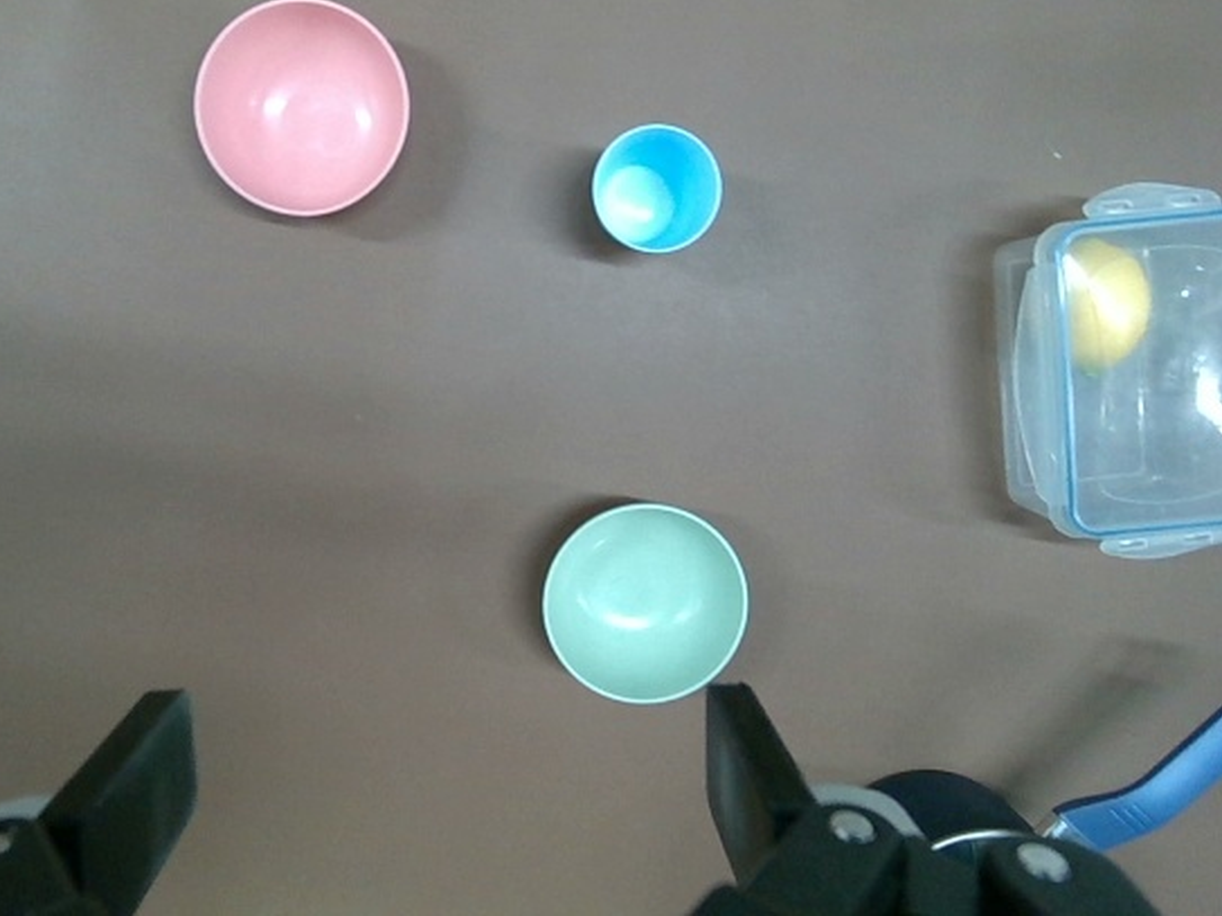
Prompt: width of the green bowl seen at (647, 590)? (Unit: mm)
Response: That'd be about 138 millimetres.

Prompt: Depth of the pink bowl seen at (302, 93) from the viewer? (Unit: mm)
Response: It's about 584 millimetres away.

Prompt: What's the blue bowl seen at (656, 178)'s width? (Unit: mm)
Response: About 87 millimetres.

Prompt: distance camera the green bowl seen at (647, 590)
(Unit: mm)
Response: The depth is 617 millimetres.

